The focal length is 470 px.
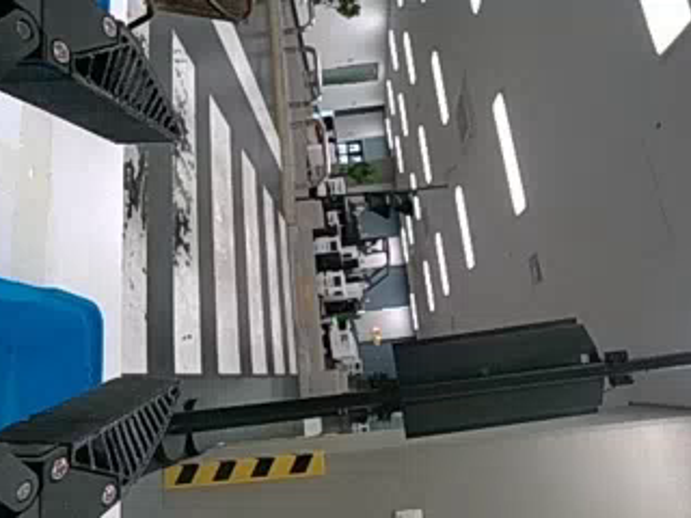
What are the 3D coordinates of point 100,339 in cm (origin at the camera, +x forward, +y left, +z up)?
(46.2, 24.2, -8.0)

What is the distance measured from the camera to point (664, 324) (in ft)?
8.45

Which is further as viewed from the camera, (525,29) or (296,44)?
(296,44)

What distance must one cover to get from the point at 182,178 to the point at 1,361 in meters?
2.75

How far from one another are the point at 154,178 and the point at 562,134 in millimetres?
2934

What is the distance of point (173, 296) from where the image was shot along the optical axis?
2.67 metres

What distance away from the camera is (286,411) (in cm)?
161.5

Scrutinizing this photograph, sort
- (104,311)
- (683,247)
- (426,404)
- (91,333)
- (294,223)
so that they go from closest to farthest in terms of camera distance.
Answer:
1. (91,333)
2. (104,311)
3. (426,404)
4. (683,247)
5. (294,223)

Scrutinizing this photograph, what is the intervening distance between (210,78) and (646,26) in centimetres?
310.1

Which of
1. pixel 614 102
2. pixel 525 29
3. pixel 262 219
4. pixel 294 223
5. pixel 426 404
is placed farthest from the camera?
pixel 294 223

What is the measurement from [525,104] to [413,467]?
3.36m

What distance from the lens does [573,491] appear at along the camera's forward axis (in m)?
2.14

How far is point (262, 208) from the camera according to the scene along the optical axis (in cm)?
535.7

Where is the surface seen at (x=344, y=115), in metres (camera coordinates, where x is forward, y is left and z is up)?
(8.153, 0.020, 2.507)

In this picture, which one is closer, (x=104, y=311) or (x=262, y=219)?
(x=104, y=311)

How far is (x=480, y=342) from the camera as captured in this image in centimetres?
171.7

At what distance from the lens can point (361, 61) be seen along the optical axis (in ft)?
26.42

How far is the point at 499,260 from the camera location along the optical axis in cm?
541.2

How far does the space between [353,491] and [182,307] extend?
1.40 metres

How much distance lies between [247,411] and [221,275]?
207.0cm

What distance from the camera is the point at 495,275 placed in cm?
566.1

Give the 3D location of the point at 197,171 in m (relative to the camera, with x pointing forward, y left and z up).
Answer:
(3.297, 1.042, 0.618)

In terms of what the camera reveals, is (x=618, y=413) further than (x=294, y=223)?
No
